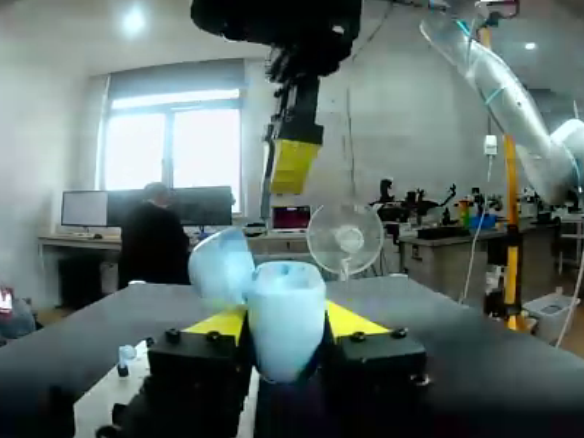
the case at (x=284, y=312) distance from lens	10.9 centimeters
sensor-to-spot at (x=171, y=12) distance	186.4 centimeters
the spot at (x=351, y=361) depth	8.3 centimeters
